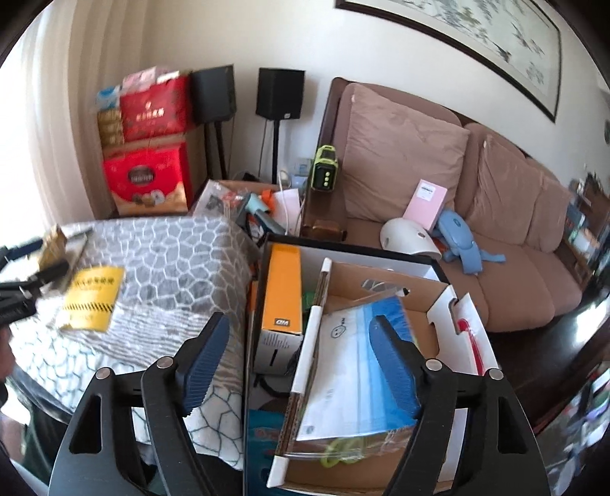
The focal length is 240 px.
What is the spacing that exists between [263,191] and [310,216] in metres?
0.379

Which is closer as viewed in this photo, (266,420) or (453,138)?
(266,420)

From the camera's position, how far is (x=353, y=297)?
1.006 feet

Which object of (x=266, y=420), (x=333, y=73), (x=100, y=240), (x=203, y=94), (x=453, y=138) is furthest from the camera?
(x=333, y=73)

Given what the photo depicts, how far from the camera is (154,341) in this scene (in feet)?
0.776

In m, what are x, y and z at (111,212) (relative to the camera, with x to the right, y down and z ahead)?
(-0.780, -0.173, 0.739)

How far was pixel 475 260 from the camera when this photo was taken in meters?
0.638

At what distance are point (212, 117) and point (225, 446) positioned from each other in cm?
92.3

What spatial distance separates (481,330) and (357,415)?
0.216 m

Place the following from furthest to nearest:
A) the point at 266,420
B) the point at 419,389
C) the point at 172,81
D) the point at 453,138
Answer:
the point at 453,138
the point at 172,81
the point at 266,420
the point at 419,389

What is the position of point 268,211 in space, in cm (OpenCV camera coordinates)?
(-9.9, -14.0, 76.0)

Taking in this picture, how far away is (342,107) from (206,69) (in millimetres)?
555

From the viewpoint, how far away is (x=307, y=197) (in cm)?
58.7

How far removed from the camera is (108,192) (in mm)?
710

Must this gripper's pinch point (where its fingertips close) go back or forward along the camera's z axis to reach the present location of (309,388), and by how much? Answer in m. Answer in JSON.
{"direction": "forward", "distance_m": 0.043}

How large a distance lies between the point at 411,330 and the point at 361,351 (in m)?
0.051

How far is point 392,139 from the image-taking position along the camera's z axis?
738mm

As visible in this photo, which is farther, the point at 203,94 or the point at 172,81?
the point at 203,94

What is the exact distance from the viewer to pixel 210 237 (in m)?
0.396

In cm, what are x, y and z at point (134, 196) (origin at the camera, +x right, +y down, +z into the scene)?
(-59.7, -20.8, 68.7)

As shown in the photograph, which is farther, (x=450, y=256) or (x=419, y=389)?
(x=450, y=256)

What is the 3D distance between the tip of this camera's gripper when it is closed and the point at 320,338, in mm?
121

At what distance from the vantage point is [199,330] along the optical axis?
0.855ft

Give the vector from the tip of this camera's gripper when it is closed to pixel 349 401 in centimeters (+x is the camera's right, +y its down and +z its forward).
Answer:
(3.5, 7.1, 1.4)

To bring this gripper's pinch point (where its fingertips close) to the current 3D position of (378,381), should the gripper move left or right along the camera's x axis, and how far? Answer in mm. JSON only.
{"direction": "right", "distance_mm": 57}

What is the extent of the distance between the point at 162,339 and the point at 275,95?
861 mm

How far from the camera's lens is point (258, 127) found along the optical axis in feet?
3.172
